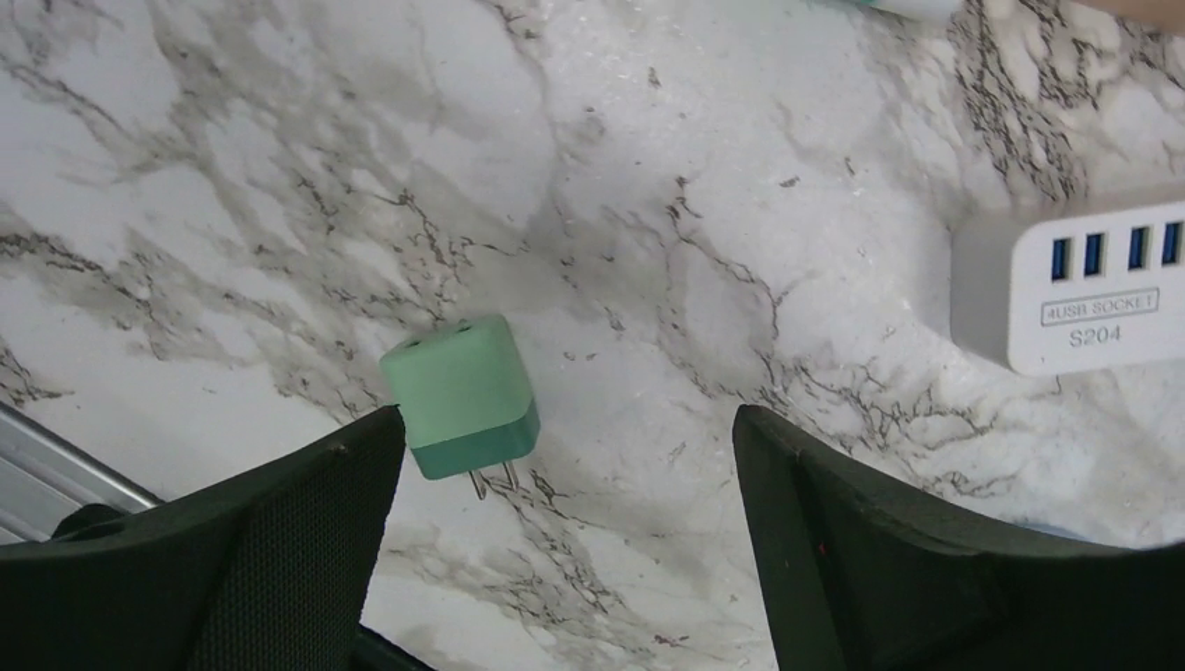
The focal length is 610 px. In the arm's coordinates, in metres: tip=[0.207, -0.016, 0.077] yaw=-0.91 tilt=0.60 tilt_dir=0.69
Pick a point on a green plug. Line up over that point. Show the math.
Green plug: at (454, 371)
Spot straight below the gripper: (578, 342)
Offset right in the picture: about -0.039 m
Offset up in the picture: about -0.003 m
Picture right, in the arm's axes = (cos(yaw), sin(yaw)) = (cos(-0.91), sin(-0.91)) = (0.614, -0.790)
Picture up, in the arm's axes = (-sin(yaw), cos(yaw)) = (0.790, 0.614)
Move = offset right * picture right + offset up * picture up = -0.039 * (0.614, -0.790) + (-0.003) * (0.790, 0.614) = (-0.026, 0.029) m
New position = tip + move = (0.207, -0.016) + (-0.026, 0.029) = (0.181, 0.013) m
Length of the move = sqrt((-0.026)^2 + 0.029^2) = 0.039 m
Lined up before moving (within 0.02 m)? 0.039 >= 0.02, so no
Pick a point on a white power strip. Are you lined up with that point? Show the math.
White power strip: at (1068, 278)
Spot straight below the gripper: (578, 342)
Offset right in the picture: about 0.145 m
Offset up in the picture: about 0.029 m
Picture right, in the arm's axes = (cos(yaw), sin(yaw)) = (cos(-0.91), sin(-0.91)) = (0.614, -0.790)
Picture up, in the arm's axes = (-sin(yaw), cos(yaw)) = (0.790, 0.614)
Move = offset right * picture right + offset up * picture up = 0.145 * (0.614, -0.790) + 0.029 * (0.790, 0.614) = (0.112, -0.097) m
New position = tip + move = (0.207, -0.016) + (0.112, -0.097) = (0.319, -0.113) m
Length of the move = sqrt(0.112^2 + (-0.097)^2) = 0.148 m
Lined up (within 0.02 m)? 0.148 >= 0.02, so no
